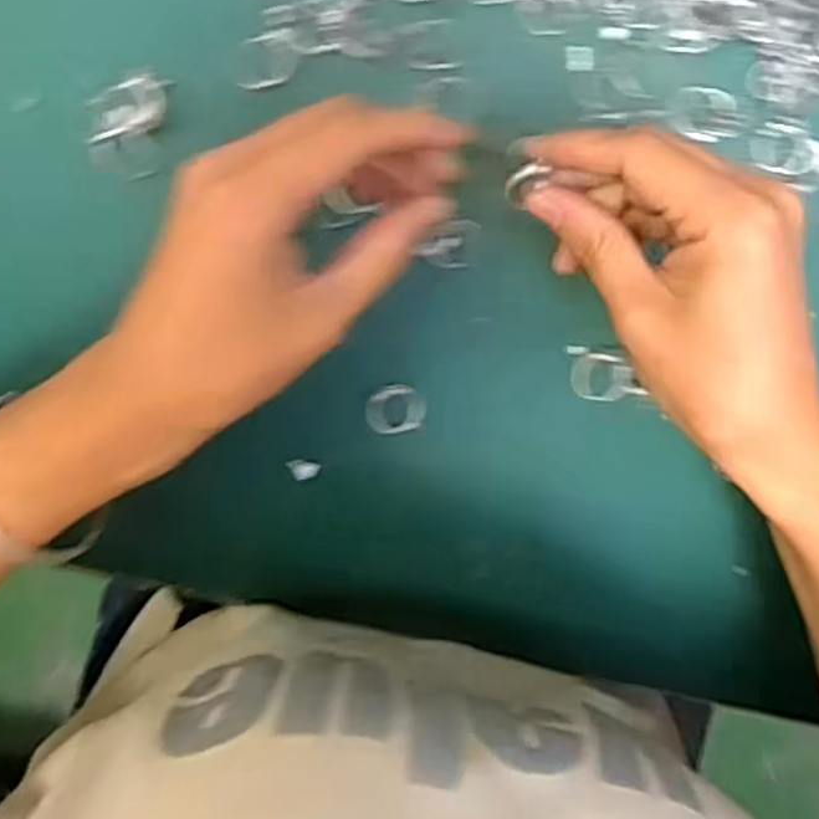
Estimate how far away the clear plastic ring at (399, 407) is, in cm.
37.1
